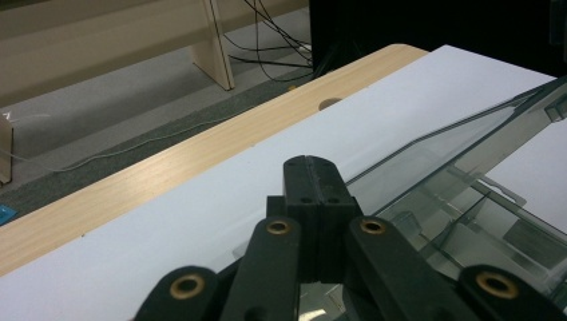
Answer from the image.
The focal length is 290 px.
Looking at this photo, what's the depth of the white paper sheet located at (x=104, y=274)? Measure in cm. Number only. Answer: 25.2
